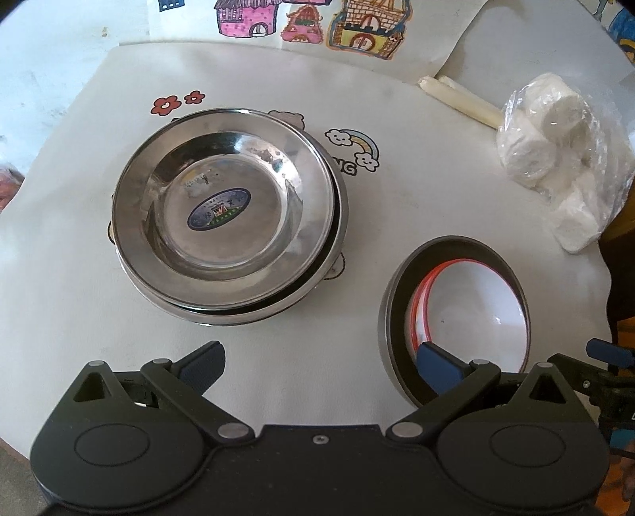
How much distance lies between point (443, 105) and the white bowl at (472, 310), point to point (metres)?
~0.278 meters
How much distance lies between the white table cover at (397, 199) and the dark steel bowl at (391, 318), point to point (metres)?
~0.132 meters
How much distance lies between point (168, 133) and point (409, 163), point to point (metres)?
~0.223 meters
How much distance lies between point (513, 337) and point (458, 276), point to point (metres)?
~0.062 meters
How much distance lies between point (232, 261) and point (149, 335), point to point (metres)?
~0.082 meters
what depth is the white table cover at (397, 199) at
(Unit: metres)
~0.257 meters
Guess how far the white bowl at (472, 310) is from the lens. (Unit: metres)
~0.191 meters
